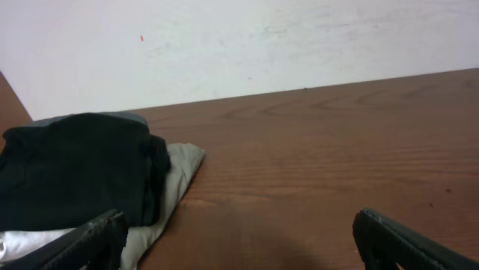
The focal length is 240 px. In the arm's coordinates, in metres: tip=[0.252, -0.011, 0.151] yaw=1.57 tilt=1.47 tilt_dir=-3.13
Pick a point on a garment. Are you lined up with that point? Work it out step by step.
Garment: at (85, 164)
Where the gripper would land if lowered vertically: below the picture
Error right in the picture ≈ -0.170 m
Error up in the picture ≈ 0.135 m
Picture right, in the arm's axes = (cos(yaw), sin(yaw)) = (cos(1.57), sin(1.57)) = (0.001, 1.000)
Picture up, in the arm's axes = (-sin(yaw), cos(yaw)) = (-1.000, 0.001)
Move = error right · picture right + error up · picture up = -0.170 · (0.001, 1.000) + 0.135 · (-1.000, 0.001) = (-0.135, -0.170) m
Goal = tip + move = (0.252, -0.011) + (-0.135, -0.170) = (0.117, -0.181) m
Distance to move = √((-0.135)² + (-0.170)²) = 0.217 m
Lined up (within 0.02 m)? 0.217 ≥ 0.02, so no
